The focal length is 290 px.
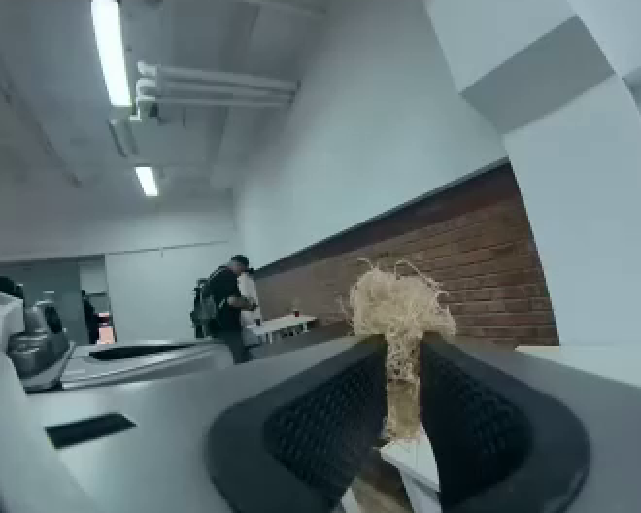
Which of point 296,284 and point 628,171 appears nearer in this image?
point 628,171

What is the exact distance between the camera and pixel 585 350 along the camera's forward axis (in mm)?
617

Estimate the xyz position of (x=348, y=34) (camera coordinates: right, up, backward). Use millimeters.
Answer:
(105, 1381, -1519)

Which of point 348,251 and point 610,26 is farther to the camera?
point 348,251

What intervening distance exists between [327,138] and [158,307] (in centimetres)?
402.0

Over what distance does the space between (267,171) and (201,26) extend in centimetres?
167.3

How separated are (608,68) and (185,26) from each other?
8.893ft

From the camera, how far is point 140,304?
14.878 ft

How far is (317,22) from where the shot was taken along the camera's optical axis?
1.868 metres

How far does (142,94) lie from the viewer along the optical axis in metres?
2.052

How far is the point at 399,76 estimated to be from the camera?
3.923 ft

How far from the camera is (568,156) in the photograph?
580 mm

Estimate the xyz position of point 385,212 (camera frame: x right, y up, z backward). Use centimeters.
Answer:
(33.8, 22.6, -151.8)

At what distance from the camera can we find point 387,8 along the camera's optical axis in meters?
1.168

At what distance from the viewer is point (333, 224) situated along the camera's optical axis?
2056 mm

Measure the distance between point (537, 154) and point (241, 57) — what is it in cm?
253.3

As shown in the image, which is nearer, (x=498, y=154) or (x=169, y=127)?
(x=498, y=154)

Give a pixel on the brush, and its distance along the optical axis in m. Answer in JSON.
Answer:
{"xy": [397, 319], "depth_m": 0.112}
